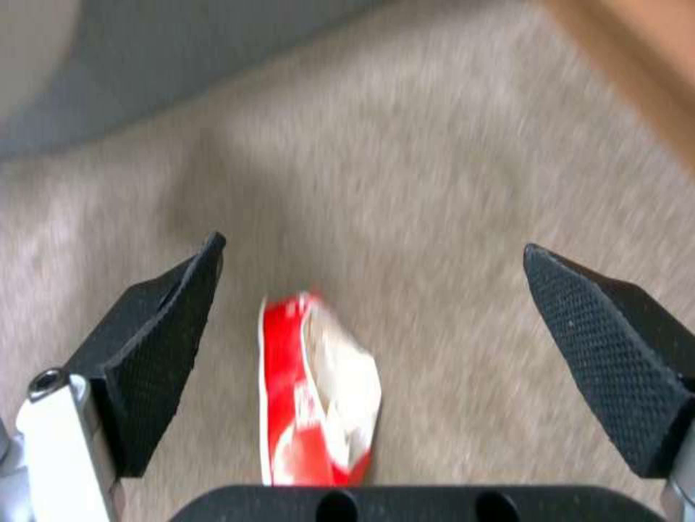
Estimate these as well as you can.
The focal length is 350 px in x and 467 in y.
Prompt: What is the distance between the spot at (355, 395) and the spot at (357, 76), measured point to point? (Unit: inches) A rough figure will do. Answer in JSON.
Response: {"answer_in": 13}

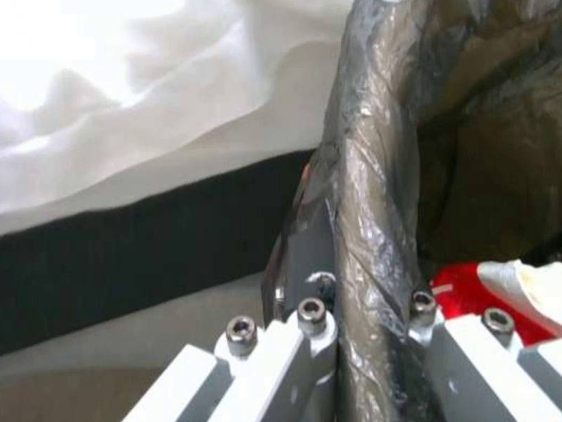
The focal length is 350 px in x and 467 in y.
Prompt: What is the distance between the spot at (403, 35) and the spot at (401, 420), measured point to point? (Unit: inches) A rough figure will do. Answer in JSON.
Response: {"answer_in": 3}

